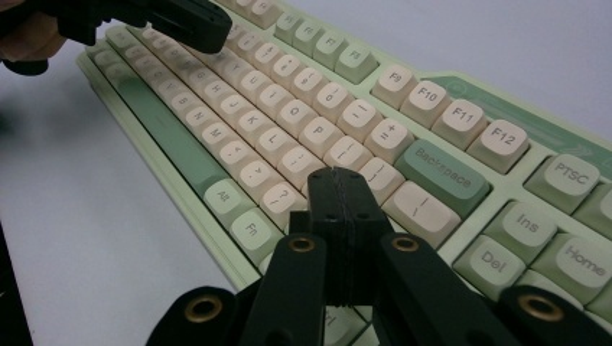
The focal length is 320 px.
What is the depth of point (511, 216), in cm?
11.6
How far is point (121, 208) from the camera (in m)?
0.191
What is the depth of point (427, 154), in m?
0.135
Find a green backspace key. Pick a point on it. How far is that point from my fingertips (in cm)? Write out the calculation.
Where the fingertips would meet: pixel (330, 191), depth ≈ 11.2 cm
Green backspace key: pixel (442, 176), depth ≈ 12.9 cm
Ahead = object depth - fingertip depth = 12.9 - 11.2 = 1.7 cm
Right of the fingertips ≈ 4.8 cm
Down from the fingertips ≈ -0.5 cm
Distance = sqrt(ahead^2 + right^2 + down^2) = sqrt(1.7^2 + 4.8^2 + (-0.5)^2) = 5.1 cm
